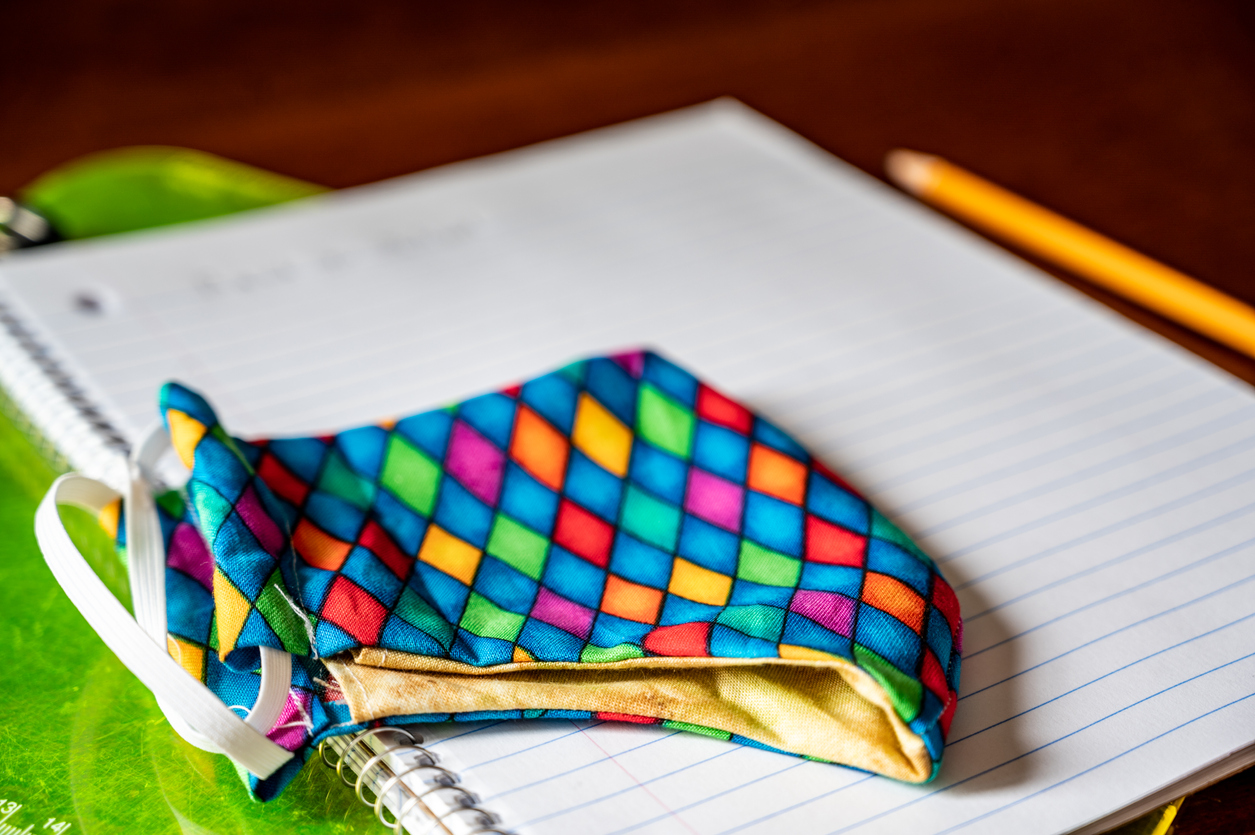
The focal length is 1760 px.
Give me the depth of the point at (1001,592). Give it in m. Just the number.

0.33

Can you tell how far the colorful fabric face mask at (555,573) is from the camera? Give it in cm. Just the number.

32

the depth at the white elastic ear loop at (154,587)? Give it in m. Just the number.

0.32

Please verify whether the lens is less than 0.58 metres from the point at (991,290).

yes

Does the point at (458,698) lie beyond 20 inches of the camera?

no

